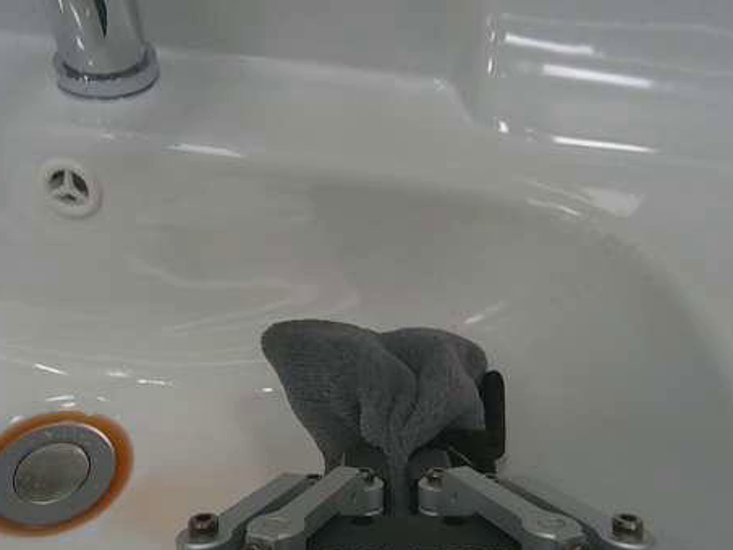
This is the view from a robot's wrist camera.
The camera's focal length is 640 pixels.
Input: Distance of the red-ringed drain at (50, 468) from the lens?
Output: 29.4 cm
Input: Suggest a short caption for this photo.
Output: Gripper holding a grey cloth in a white sink
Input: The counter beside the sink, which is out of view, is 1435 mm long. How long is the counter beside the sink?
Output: The counter beside the sink is 1435 mm long.
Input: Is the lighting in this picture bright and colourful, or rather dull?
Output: The lighting is rather dull and greyish, with a few bright reflections on the glossy white surface.
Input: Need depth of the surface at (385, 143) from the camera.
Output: 29.5 cm
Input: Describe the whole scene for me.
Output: A robotic gripper is holding a grey cloth inside a glossy white sink basin. On the left are a metal drain with an orange-brown ring around it, a small round white overflow opening and the base of a chrome faucet.
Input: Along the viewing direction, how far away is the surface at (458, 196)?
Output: 27.8 cm
